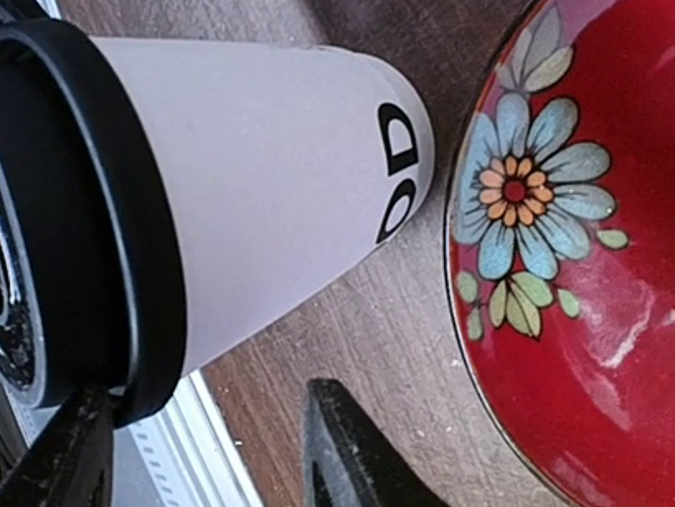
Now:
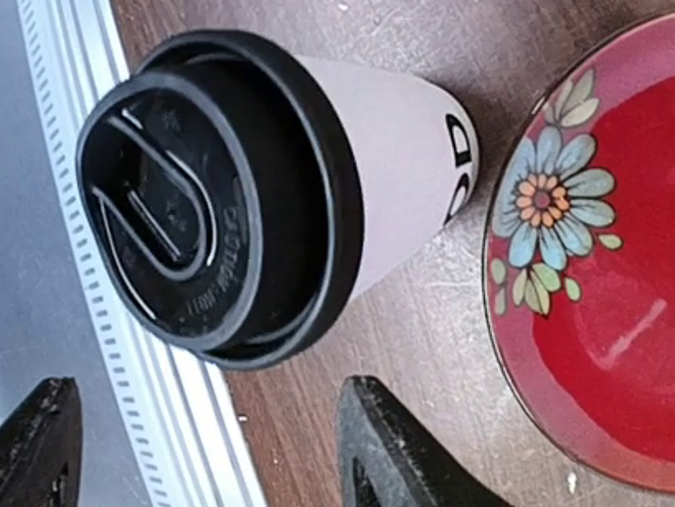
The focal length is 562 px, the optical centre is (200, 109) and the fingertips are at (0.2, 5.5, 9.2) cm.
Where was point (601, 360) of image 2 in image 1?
[614, 390]
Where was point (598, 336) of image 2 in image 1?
[609, 360]
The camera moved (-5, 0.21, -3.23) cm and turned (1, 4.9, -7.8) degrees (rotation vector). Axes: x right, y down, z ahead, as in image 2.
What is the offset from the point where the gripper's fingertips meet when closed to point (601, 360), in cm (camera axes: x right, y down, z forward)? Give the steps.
In image 1: (614, 390)
Lens distortion: too large to triangulate
Depth by eye ≈ 14.3 cm
Right of the camera ≈ 13.6 cm
Down from the camera ≈ 8.5 cm
Offset = (right, down, depth) - fingertips = (13.6, 8.5, 14.3) - (0.2, 5.5, 9.2) = (13.4, 3.0, 5.1) cm
Would closing now pinch that exact spot? no
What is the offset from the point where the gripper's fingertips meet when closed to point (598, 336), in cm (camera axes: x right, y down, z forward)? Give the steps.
In image 1: (609, 360)
Lens distortion: too large to triangulate
Depth by eye ≈ 14.6 cm
Right of the camera ≈ 13.5 cm
Down from the camera ≈ 7.7 cm
Offset = (right, down, depth) - fingertips = (13.5, 7.7, 14.6) - (0.2, 5.5, 9.2) = (13.3, 2.2, 5.4) cm
Would closing now pinch that exact spot? no
